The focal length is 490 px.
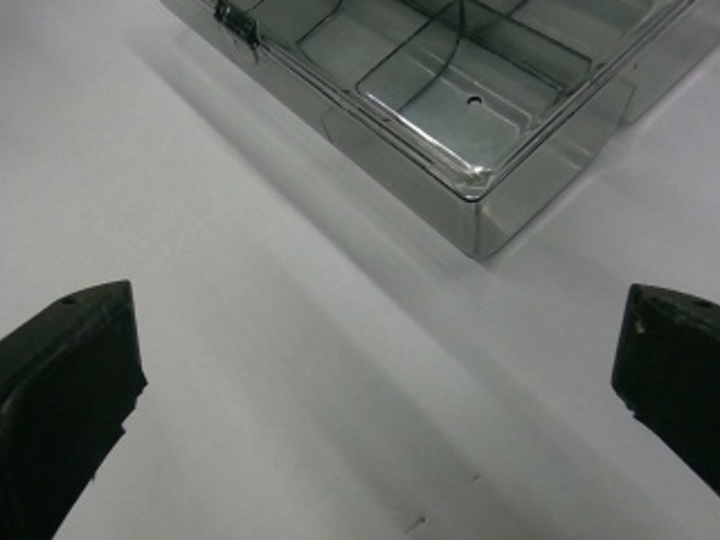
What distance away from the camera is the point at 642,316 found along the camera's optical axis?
0.082 metres

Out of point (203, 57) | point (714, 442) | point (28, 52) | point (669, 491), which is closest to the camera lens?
point (714, 442)

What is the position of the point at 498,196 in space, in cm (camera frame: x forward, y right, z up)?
(11.2, 3.1, 1.7)

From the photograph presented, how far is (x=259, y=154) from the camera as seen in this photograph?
183 millimetres

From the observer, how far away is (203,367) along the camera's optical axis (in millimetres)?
154

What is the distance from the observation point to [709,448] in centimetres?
7.3

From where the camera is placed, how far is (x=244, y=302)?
0.160 m

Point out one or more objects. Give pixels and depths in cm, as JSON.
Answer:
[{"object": "box", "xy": [471, 95], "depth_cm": 17.1}]

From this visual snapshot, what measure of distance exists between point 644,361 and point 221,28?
6.22 inches

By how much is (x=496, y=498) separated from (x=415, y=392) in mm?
33

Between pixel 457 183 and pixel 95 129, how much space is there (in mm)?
176

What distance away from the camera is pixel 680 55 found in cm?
13.9

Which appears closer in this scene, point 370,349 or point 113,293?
point 113,293

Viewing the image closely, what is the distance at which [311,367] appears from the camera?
0.481 ft

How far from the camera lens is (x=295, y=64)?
0.434 ft

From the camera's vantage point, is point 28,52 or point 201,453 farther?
point 28,52

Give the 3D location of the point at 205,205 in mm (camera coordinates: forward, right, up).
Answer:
(178, -57, 24)

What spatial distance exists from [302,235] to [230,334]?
0.040 m
